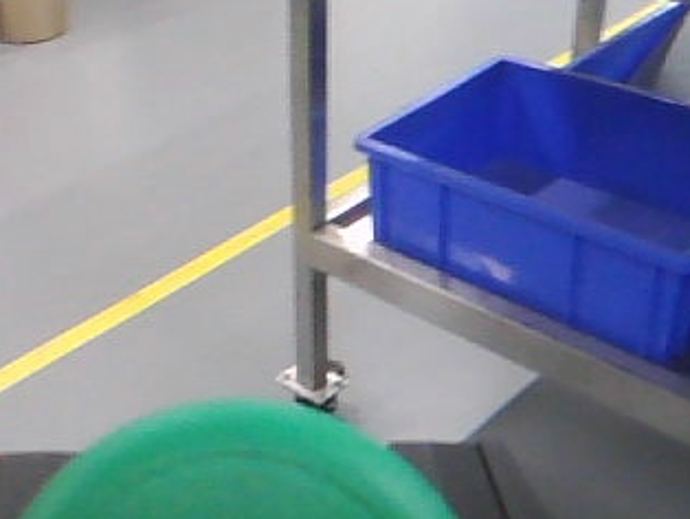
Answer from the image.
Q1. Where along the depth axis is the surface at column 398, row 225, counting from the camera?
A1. ~146 cm

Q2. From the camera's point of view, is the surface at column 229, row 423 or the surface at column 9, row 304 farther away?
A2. the surface at column 9, row 304

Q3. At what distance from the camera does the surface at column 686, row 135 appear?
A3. ~148 cm

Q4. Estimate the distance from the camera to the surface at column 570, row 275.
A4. ~130 cm

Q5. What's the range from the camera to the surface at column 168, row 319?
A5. ~201 cm

